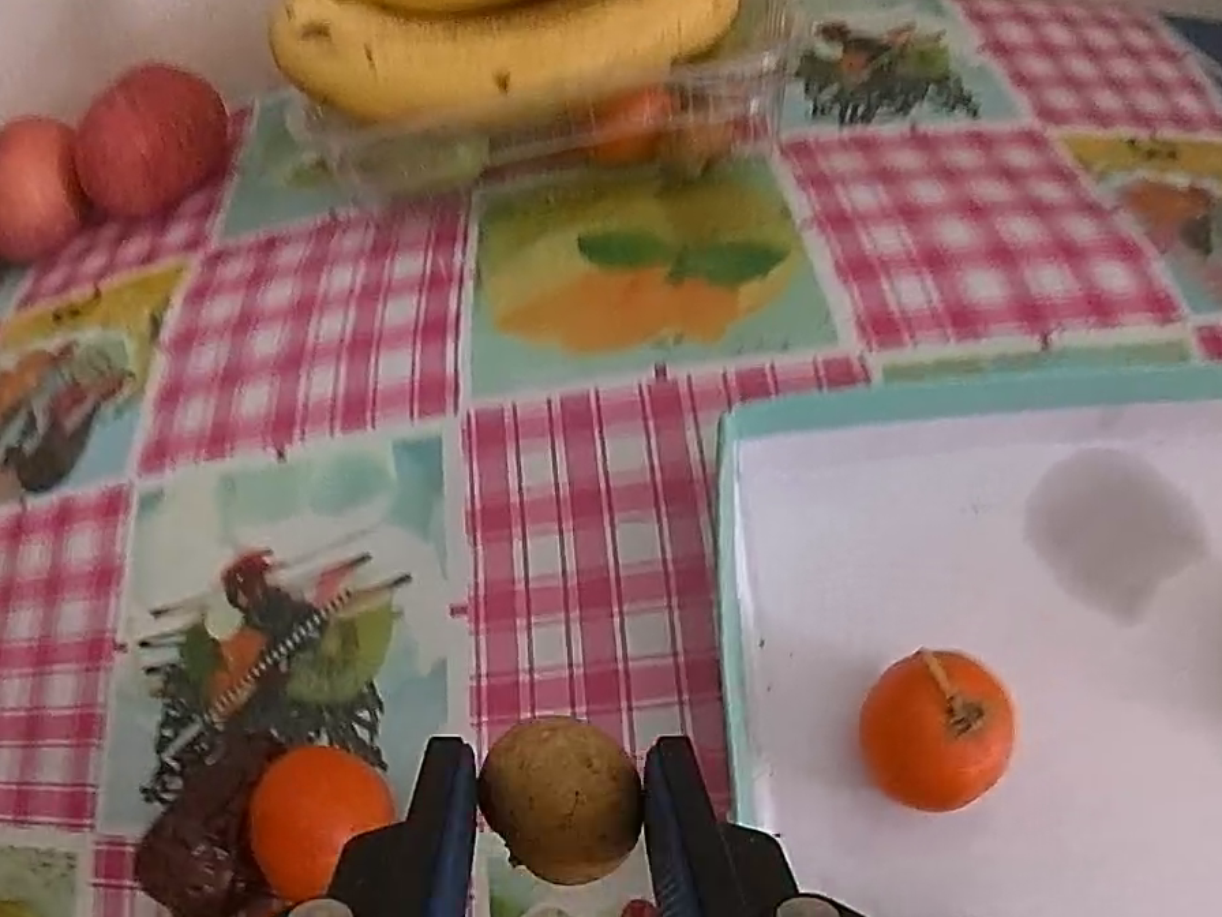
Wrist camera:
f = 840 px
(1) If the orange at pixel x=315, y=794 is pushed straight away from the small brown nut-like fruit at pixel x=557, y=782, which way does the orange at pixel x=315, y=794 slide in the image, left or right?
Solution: Left.
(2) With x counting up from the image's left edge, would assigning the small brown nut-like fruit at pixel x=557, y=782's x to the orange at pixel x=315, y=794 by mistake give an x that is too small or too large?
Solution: Too large.
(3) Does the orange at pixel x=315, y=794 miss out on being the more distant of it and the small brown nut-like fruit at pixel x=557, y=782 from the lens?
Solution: No.
